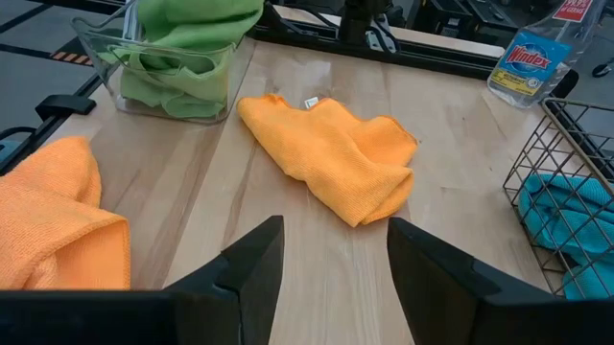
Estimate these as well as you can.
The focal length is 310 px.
1. to get to the green towel at (174, 80), which way does the gripper go and how far on each axis
I need it in centimetres. Format: JSON Positive means right and up and forward.
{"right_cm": -16.3, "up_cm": 3.2, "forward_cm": 26.8}
2. how much do we shift the wrist sideways to center the fingers on the yellow-orange towel at (346, 153)
I need it in centimetres. Format: JSON Count right as positive.
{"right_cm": 3.2}
3. Find the depth of the yellow-orange towel at (346, 153). I need it in centimetres. Format: JSON
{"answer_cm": 34.6}
